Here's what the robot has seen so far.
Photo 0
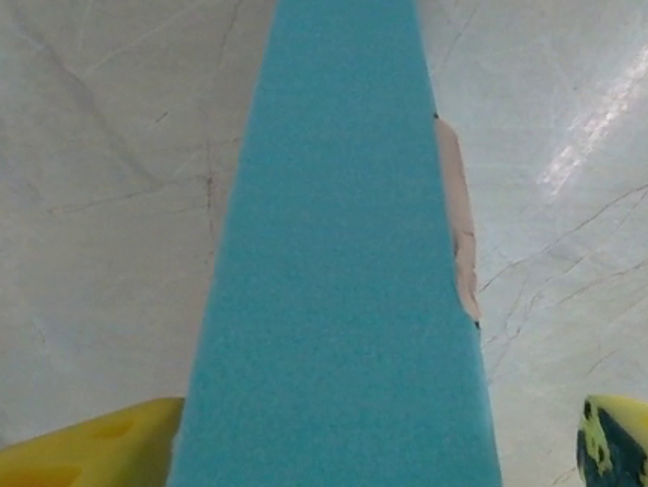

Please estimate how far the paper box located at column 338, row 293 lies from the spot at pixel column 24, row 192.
Approx. 6.0 in.
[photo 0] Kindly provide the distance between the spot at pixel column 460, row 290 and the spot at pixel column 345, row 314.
Approx. 0.6 in.
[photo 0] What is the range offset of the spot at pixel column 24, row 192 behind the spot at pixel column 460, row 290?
Approx. 4.6 in.
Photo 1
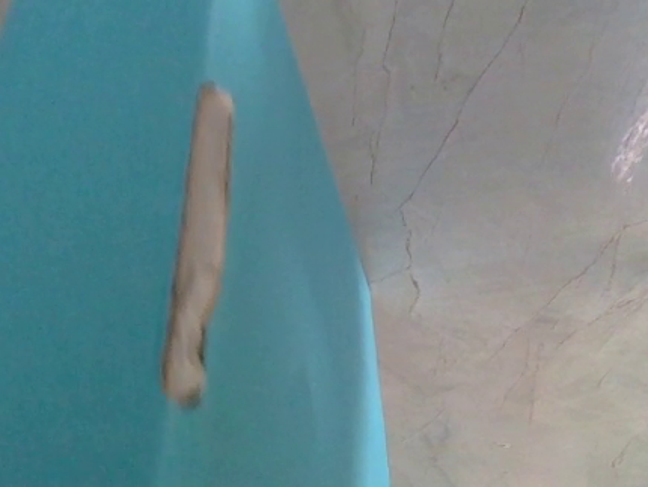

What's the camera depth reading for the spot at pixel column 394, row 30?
Approx. 6.9 in.
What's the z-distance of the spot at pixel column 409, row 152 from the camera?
Approx. 8.2 in.
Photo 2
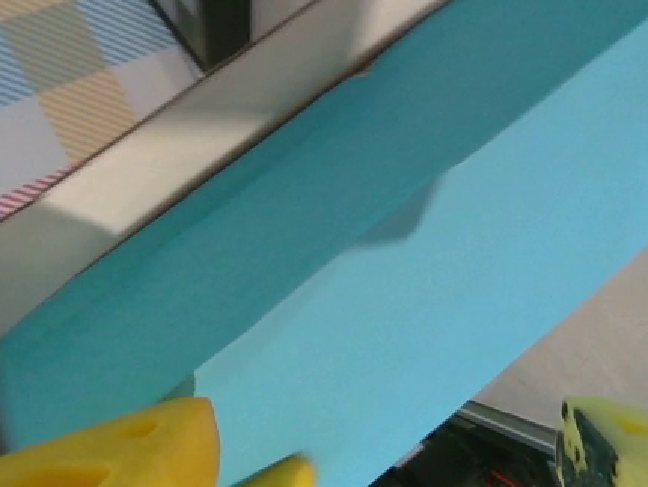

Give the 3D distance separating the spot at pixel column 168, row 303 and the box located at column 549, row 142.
Approx. 3.1 in.
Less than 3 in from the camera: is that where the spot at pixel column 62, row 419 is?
No.
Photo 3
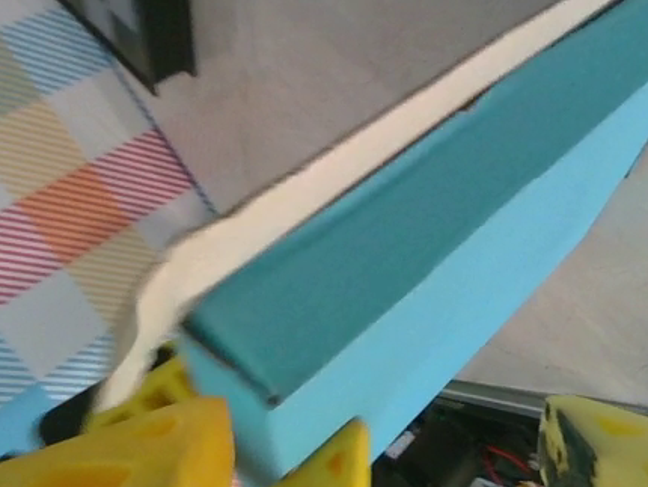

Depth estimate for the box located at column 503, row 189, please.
Approx. 5.6 in.
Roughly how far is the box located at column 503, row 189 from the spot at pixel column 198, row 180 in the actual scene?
Approx. 22.9 in.
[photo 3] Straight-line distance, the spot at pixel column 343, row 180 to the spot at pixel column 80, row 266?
Approx. 25.1 in.
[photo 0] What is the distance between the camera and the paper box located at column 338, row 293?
Approx. 2.9 in.
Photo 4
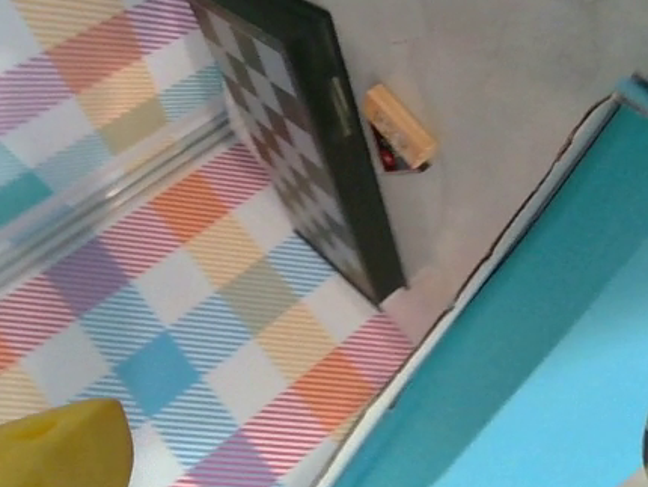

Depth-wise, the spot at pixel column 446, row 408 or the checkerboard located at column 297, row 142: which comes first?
The spot at pixel column 446, row 408.
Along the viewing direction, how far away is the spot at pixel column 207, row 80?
Approx. 32.2 in.
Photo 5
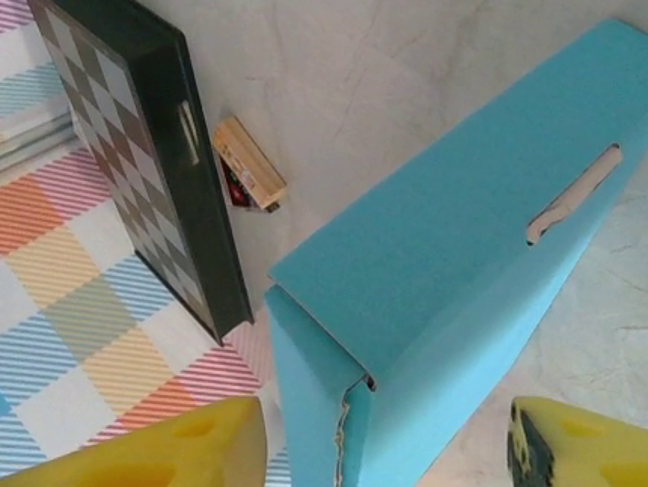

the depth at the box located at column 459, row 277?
Approx. 4.2 in.
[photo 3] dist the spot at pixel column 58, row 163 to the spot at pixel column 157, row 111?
Approx. 5.3 in.
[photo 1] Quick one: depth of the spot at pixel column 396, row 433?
Approx. 14.4 in.
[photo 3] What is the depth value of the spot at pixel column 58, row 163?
Approx. 27.4 in.
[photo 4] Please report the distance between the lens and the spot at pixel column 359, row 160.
Approx. 20.4 in.
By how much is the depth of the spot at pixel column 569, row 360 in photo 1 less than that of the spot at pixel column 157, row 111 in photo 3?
14.8 in.
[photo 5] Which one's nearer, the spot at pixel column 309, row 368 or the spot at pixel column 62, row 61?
The spot at pixel column 309, row 368.
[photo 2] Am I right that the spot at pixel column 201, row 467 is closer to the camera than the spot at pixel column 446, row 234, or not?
Yes.
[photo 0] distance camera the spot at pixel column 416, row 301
Approx. 2.9 in.
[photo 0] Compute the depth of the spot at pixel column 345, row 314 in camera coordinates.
Approx. 2.8 in.
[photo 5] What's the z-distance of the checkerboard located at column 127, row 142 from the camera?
Approx. 19.2 in.
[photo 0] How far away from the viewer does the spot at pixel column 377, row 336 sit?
Approx. 2.8 in.
